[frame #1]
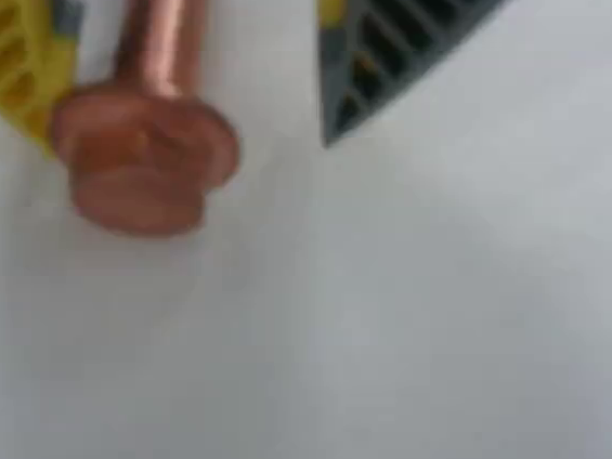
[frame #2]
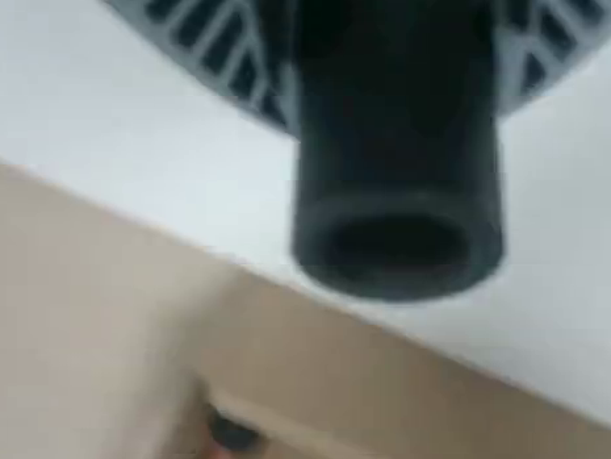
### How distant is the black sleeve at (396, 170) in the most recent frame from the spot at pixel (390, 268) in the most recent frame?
2.7 cm

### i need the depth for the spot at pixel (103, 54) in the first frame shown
13.4 cm

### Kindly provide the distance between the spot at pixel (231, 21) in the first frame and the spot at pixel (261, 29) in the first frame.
0.8 cm

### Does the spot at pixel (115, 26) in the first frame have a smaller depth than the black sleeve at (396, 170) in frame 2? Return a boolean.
false

